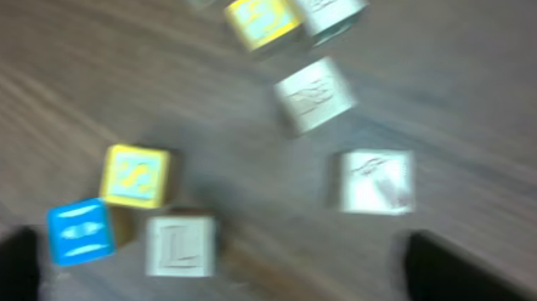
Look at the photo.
Q1. Tell me whether the jaws would still fall short of the blue cube at 79,220 once pushed 5 cm along their axis.
A1. yep

Q2. Do you know how far the fingertips are from the yellow cube at 135,165? Use a full sentence.
A2. The distance separating the yellow cube at 135,165 from the fingertips is 12.4 cm.

Q3. teleop check: sideways distance from claw to the blue cube at 79,220? Use a full sentence.
A3. The TCP must translate sideways to align with the blue cube at 79,220, by 8.0 cm left.

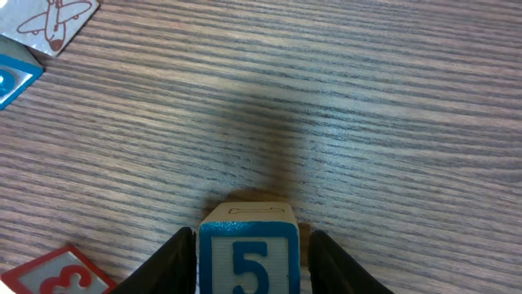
Q4. Do you know how far the fingertips are from the blue-faced cube at 249,229? Use a full sentence.
A4. The distance separating the blue-faced cube at 249,229 from the fingertips is 2.0 cm.

